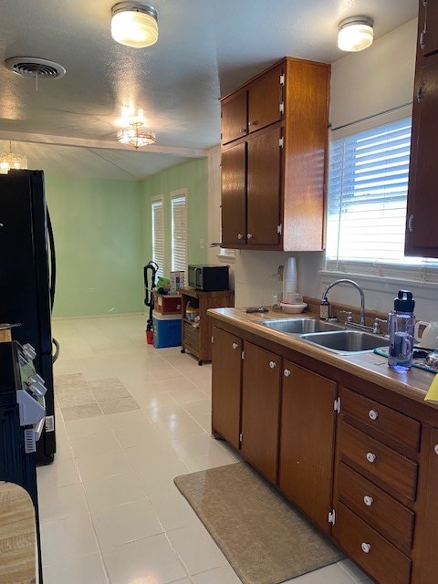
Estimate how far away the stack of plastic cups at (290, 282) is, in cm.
308.2
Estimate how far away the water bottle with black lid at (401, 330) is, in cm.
175.0
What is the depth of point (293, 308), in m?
2.953
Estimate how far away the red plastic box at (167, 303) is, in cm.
562.1
